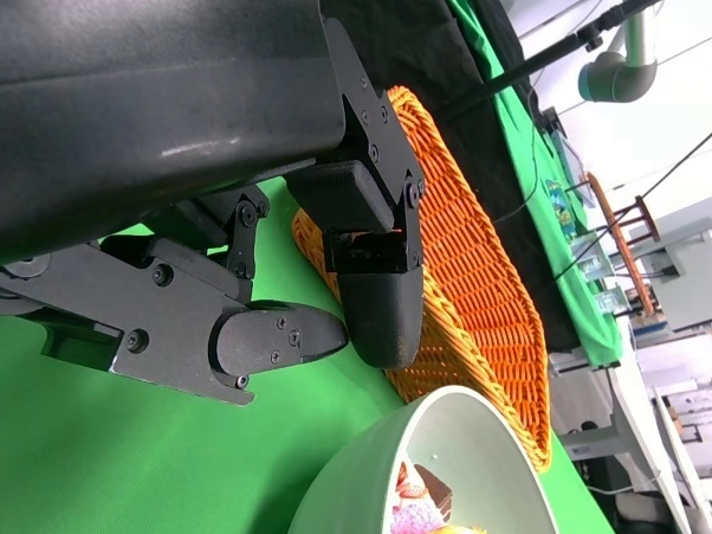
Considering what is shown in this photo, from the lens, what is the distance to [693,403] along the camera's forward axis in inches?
240.78

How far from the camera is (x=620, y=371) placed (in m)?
1.158

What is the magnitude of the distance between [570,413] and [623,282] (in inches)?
99.43

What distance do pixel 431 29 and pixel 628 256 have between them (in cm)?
65.7

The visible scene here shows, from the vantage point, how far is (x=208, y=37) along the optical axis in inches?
2.44

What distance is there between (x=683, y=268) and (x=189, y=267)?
1578 millimetres

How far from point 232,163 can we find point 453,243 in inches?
16.13

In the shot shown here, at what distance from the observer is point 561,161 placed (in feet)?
4.726

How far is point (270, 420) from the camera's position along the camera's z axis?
0.260 metres

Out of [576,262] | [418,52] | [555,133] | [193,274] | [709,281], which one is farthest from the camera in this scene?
[555,133]

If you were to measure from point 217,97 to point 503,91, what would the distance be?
0.906 m

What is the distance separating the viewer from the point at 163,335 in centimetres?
8.5

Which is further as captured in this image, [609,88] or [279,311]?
[609,88]

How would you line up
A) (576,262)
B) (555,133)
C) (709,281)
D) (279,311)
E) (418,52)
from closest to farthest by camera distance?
(279,311)
(418,52)
(576,262)
(709,281)
(555,133)

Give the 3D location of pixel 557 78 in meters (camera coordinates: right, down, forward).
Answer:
(0.747, -0.697, 1.717)

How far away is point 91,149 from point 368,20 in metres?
0.859

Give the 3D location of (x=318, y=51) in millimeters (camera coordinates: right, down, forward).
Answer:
(-6, -37, 80)

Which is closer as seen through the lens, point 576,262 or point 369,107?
point 369,107

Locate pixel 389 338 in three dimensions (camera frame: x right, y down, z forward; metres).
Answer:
(0.010, 0.021, 0.137)

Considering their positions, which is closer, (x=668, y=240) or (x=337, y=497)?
(x=337, y=497)

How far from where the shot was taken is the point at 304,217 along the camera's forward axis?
33.1 centimetres

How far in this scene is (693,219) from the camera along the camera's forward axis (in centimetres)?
140.2

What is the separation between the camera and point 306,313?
0.409 ft
